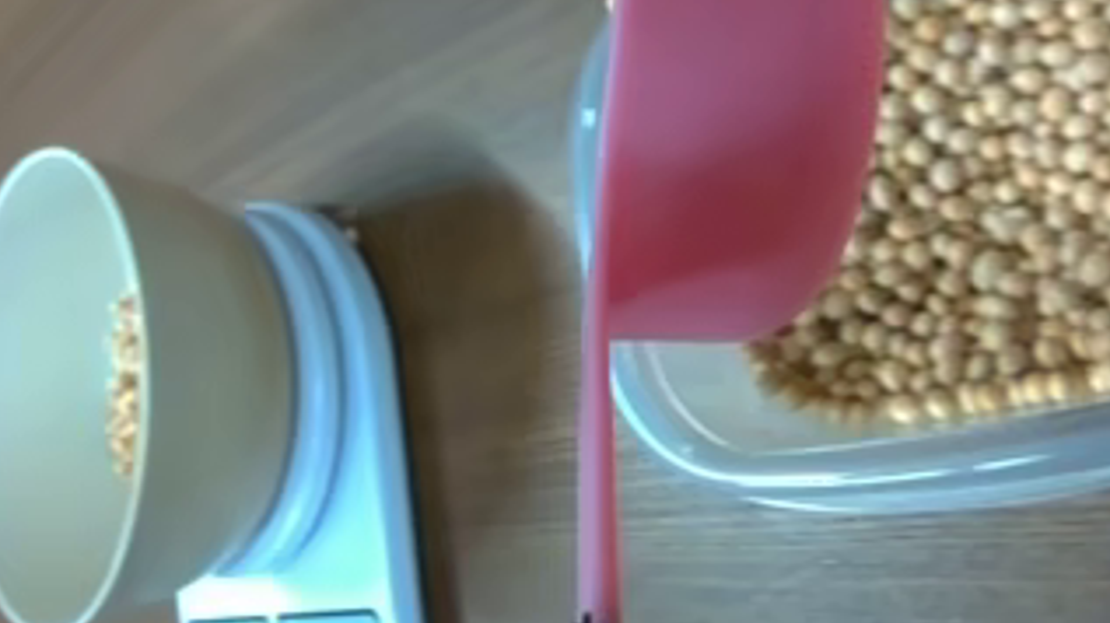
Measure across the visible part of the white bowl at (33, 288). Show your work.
True size ≈ 13.6 cm
Opposite edges: (122, 173), (122, 607)
Apparent size = 607 - 173 = 434 px
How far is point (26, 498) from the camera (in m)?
0.438
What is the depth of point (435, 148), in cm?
40.8
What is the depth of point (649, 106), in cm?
12.8
